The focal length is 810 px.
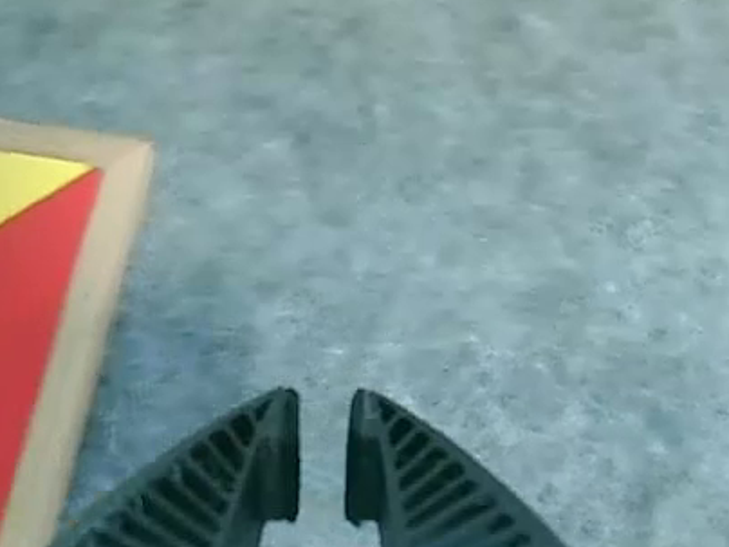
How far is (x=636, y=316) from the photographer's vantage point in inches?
7.80

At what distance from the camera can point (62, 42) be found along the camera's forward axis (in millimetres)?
218

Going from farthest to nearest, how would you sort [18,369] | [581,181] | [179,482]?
[581,181] → [18,369] → [179,482]

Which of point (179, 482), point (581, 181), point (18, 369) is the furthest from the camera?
point (581, 181)

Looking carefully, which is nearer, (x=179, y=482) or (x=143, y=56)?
(x=179, y=482)

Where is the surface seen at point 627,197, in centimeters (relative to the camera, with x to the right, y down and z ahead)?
(6.7, -1.9, 20.8)

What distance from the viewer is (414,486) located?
10.5cm

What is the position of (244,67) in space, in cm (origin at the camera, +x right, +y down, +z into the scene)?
(-3.2, -5.5, 21.7)

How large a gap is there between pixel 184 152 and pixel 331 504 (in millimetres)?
95

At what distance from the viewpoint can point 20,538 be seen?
0.171 metres

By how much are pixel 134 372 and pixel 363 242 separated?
63mm

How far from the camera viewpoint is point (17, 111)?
211mm

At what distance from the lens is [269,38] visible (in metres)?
0.220

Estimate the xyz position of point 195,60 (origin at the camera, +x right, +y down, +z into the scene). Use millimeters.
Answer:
(-45, -57, 218)

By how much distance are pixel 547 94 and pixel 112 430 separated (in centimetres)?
13.9

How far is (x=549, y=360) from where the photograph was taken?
7.65 inches

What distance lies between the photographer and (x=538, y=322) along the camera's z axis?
197 millimetres

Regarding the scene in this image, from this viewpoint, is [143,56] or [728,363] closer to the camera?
[728,363]

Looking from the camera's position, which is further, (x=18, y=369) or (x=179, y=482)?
(x=18, y=369)

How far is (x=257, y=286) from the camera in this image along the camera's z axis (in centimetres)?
19.8

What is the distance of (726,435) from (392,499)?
0.118 metres

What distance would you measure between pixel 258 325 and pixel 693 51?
0.456ft
